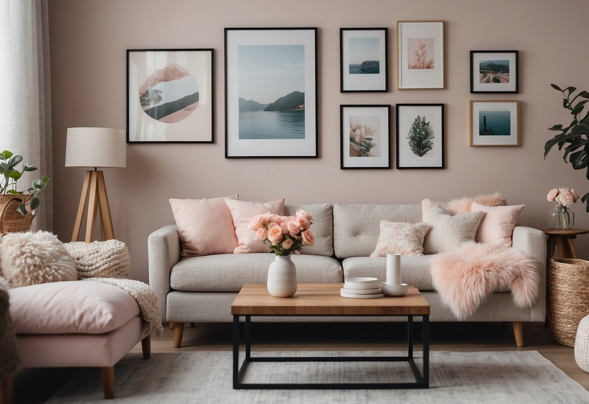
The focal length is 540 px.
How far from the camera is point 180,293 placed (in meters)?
3.26

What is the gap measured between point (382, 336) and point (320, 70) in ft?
6.75

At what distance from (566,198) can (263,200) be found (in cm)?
216

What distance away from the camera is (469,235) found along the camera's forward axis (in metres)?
3.49

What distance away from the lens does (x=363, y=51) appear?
4148 mm

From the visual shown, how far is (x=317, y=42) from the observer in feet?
13.6

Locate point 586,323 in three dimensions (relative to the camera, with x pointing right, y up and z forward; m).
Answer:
(1.46, -0.61, 2.69)

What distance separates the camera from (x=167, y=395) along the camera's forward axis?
2439 mm

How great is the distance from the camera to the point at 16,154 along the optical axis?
141 inches

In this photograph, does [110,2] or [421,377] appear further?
[110,2]

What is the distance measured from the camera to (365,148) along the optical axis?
418 cm

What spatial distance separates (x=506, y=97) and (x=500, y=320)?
73.0 inches

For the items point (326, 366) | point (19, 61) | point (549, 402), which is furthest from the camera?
point (19, 61)

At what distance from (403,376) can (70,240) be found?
2856mm

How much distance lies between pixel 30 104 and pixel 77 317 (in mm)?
2136

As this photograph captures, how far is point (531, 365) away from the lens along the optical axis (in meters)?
2.81

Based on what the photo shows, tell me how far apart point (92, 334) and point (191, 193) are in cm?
201

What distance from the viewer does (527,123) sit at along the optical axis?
414 centimetres

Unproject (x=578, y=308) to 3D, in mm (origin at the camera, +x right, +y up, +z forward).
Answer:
(1650, -620, 3124)

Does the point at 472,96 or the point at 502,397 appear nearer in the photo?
the point at 502,397

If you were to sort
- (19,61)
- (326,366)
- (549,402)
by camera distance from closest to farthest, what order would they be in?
(549,402)
(326,366)
(19,61)

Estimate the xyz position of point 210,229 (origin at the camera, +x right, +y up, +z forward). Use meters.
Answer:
(-0.57, -0.19, 3.63)

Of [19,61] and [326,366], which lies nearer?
[326,366]
